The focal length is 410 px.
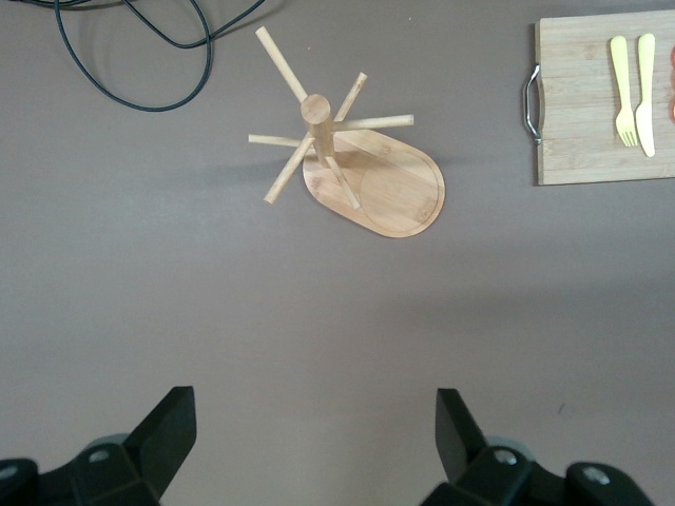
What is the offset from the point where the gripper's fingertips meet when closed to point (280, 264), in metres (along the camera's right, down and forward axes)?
(-0.083, -0.052, 0.465)

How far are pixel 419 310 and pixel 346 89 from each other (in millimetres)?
353

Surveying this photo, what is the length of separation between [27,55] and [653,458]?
1153 millimetres

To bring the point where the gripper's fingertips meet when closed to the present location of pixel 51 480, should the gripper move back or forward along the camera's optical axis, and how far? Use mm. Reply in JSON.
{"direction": "back", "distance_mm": 59}

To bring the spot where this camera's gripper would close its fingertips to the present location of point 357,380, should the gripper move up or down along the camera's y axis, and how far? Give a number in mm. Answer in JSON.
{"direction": "down", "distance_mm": 131}

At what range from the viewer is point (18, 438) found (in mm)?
650

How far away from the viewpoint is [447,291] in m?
0.63

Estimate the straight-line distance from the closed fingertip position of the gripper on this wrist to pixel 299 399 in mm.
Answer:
513

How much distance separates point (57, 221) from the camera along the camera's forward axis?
62.2 cm

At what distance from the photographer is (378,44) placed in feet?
1.98

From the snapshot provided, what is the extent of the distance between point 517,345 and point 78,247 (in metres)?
0.70

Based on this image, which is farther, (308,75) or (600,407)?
(600,407)

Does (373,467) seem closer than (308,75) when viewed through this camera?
No

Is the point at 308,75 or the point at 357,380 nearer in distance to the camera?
the point at 308,75

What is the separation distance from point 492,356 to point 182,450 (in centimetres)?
58.7

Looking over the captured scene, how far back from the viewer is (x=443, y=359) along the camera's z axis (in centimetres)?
64.3

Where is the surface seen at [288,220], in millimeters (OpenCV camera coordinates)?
(-80, -56, 624)

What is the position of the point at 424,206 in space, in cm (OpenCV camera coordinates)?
(12.5, -7.7, 61.3)

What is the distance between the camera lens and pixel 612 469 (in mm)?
97

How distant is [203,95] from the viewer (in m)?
0.61

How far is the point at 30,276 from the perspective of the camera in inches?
24.73

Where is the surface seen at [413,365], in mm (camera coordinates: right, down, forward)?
(115, 170, 644)

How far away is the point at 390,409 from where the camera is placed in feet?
2.13

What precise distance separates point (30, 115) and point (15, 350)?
0.36m

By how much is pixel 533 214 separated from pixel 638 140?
0.594 ft
